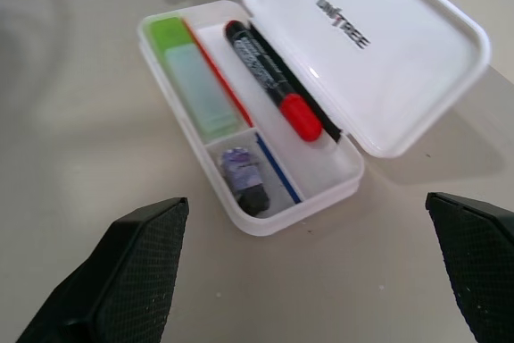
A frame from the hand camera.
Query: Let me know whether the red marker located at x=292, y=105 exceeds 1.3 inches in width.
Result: No.
